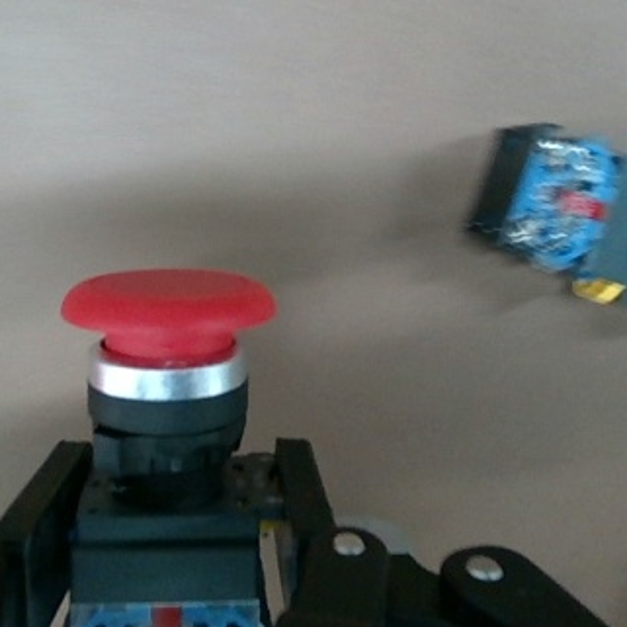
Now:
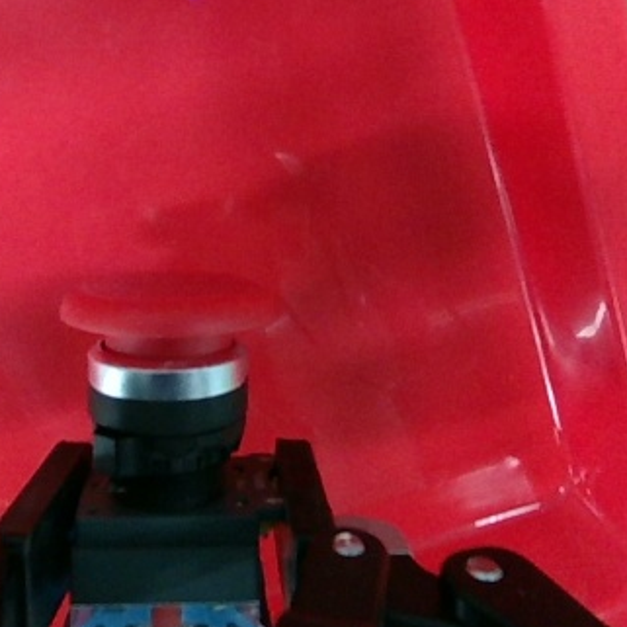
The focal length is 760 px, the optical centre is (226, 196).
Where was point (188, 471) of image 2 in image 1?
moved
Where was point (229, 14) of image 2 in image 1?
out of view
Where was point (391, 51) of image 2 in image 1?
out of view
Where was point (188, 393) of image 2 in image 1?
moved
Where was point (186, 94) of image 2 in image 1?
out of view
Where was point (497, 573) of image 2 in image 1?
on the gripper
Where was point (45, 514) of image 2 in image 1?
on the gripper
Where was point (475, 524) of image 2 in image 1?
out of view
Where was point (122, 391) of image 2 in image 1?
moved
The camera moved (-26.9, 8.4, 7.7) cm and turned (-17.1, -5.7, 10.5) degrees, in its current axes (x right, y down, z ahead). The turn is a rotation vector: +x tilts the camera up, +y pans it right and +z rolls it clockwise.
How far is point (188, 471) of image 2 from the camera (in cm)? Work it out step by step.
In image 1: it moved, so can't triangulate
Estimated depth ≈ 13.2 cm
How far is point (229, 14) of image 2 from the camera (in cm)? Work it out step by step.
In image 1: out of view, so can't triangulate
Estimated depth ≈ 16.2 cm
